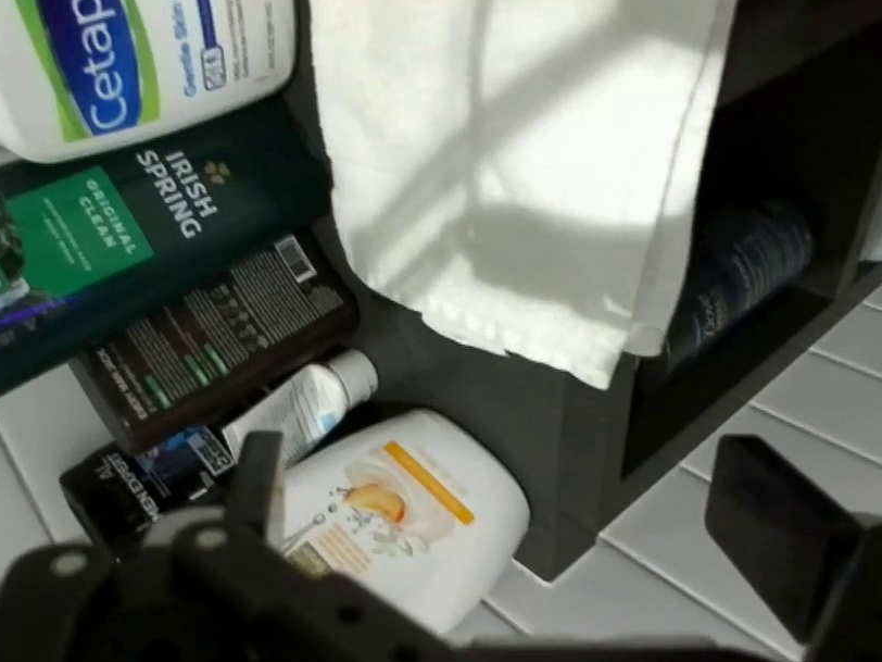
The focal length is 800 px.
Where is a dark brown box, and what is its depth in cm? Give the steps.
Pixel: (222, 342)
Endpoints: (101, 418), (326, 276)
Size in pixels = sqrt((326 - 101)**2 + (418 - 276)**2) = 266 px
True size ~ 13.4 cm
Distance from the camera = focal length * true size / size in pixels = 800 * 13.4 / 266 = 40.3 cm
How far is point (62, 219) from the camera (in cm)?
32.6
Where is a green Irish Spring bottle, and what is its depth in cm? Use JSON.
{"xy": [37, 271], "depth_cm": 31.6}
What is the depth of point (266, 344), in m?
0.40
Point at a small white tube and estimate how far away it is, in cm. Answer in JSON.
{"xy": [309, 408], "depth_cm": 42.9}
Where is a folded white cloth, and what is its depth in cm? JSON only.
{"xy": [504, 163], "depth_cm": 28.4}
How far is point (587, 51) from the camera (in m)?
0.24
